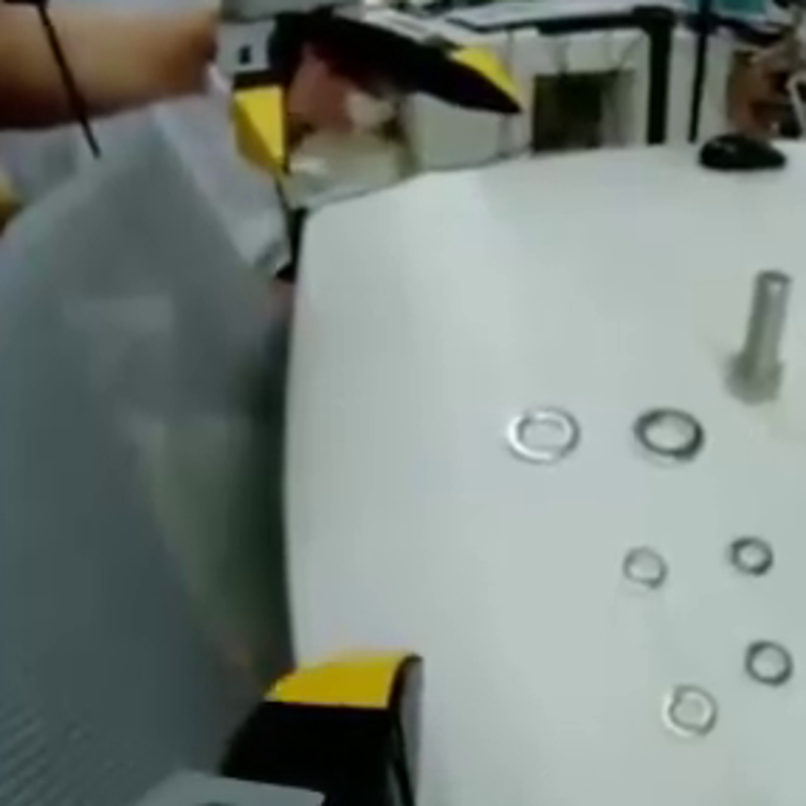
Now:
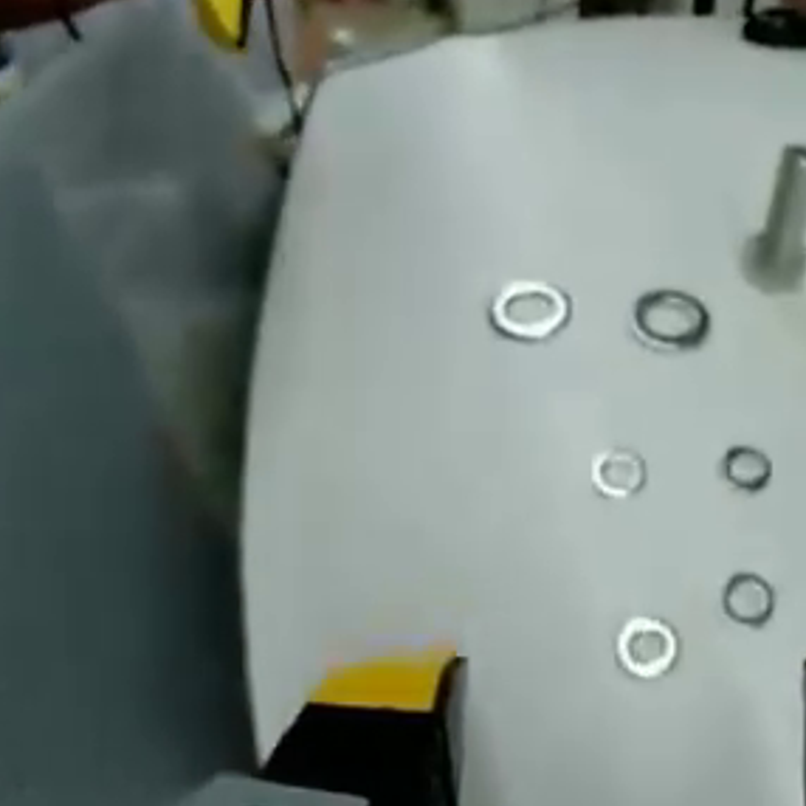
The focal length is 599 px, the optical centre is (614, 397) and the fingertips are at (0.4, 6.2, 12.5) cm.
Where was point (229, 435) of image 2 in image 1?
[240, 557]
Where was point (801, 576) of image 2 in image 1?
out of view
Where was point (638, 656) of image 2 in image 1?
[679, 720]
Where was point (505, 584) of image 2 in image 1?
[551, 672]
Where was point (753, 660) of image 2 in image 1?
[778, 715]
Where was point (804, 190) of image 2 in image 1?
[776, 310]
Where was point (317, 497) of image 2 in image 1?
[362, 608]
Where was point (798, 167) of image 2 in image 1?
[770, 291]
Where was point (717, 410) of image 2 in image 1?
[718, 509]
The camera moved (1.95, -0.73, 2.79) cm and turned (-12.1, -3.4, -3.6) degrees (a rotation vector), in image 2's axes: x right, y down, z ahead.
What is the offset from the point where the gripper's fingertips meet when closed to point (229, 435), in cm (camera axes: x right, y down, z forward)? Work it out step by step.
In image 1: (240, 557)
Lens distortion: too large to triangulate
Depth by eye ≈ 22.3 cm
Right of the camera ≈ -16.8 cm
Down from the camera ≈ 1.7 cm
From the fingertips = (right, down, depth) - fingertips = (-16.8, 1.7, 22.3) - (0.4, 6.2, 12.5) = (-17.2, -4.5, 9.8) cm
Between the fingers? no
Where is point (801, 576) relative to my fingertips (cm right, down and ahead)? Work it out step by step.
In image 1: out of view, so can't triangulate
Depth by eye ≈ 18.3 cm
Right of the camera ≈ 6.1 cm
Down from the camera ≈ 5.8 cm
From the fingertips = (right, down, depth) - fingertips = (6.1, 5.8, 18.3) - (0.4, 6.2, 12.5) = (5.7, -0.4, 5.8) cm
Between the fingers? no
